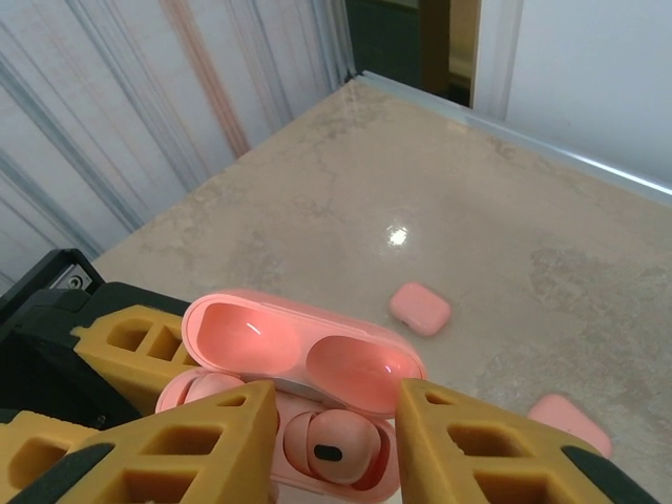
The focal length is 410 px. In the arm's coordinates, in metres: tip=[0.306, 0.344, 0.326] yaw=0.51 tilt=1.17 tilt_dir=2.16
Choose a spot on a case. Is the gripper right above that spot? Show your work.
Case: pixel (282, 404)
Going straight down, the gripper lands at: (338, 403)
Gap right in the picture ~ -0.014 m
Gap up in the picture ~ 0.001 m
Picture right, in the arm's axes = (cos(yaw), sin(yaw)) = (cos(0.51), sin(0.51)) = (0.873, 0.488)
Picture up, in the arm's axes = (-sin(yaw), cos(yaw)) = (-0.488, 0.873)
Move = gap right * picture right + gap up * picture up = -0.014 * (0.873, 0.488) + 0.001 * (-0.488, 0.873) = (-0.013, -0.006) m
Goal = tip + move = (0.306, 0.344) + (-0.013, -0.006) = (0.293, 0.338) m
Length of the move = sqrt((-0.013)**2 + (-0.006)**2) = 0.014 m
Lined up (within 0.02 m)? 0.014 < 0.02, so yes
